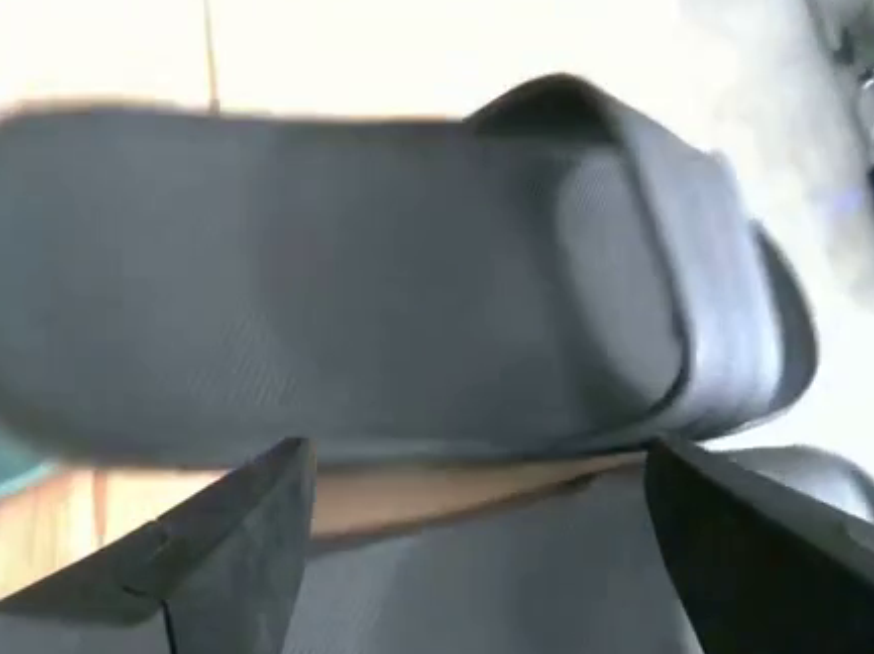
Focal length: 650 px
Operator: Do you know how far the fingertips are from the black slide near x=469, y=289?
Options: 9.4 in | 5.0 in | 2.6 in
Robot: 2.6 in
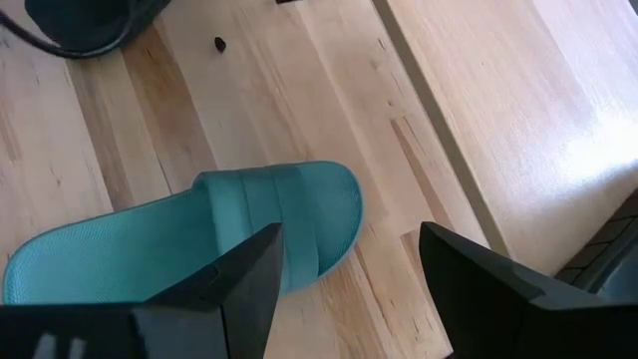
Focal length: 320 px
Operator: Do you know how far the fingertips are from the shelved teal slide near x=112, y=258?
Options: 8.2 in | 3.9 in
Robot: 8.2 in
